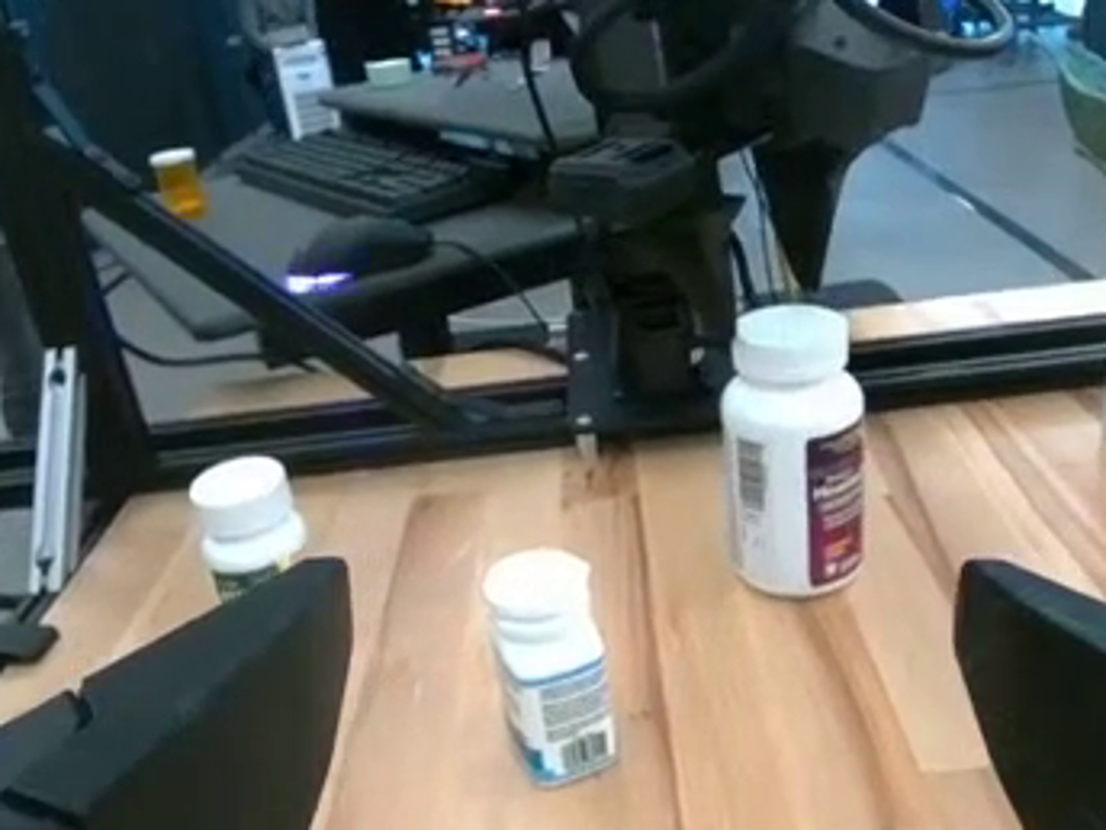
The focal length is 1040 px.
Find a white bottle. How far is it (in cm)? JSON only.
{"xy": [792, 394], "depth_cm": 46.2}
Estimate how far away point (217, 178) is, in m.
1.294
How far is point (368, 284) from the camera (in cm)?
83.8
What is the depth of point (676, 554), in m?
0.549
